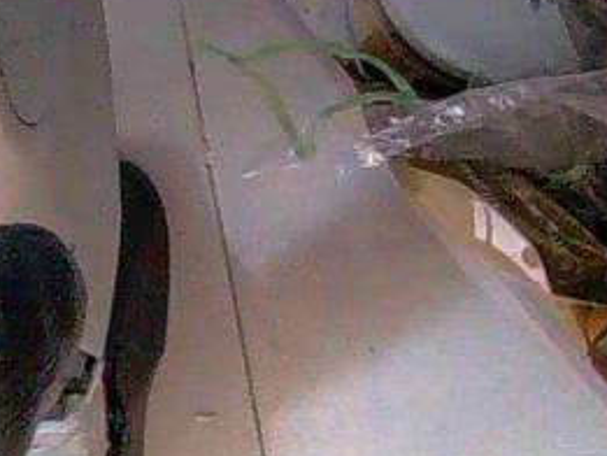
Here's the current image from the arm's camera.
> Guess how far the point at (x=252, y=150) is from the lens.
Its depth is about 55.0 cm.
> Guess how far the point at (x=3, y=352) is from the lens.
Its depth is about 8.6 cm.
> Guess how far the point at (x=256, y=201) is from the lens.
Its depth is about 55.0 cm.
> Guess how far the point at (x=184, y=350) is from the lens.
Its depth is about 54.5 cm.
> Guess how far the point at (x=217, y=415) is from the lens.
Its depth is about 54.3 cm.
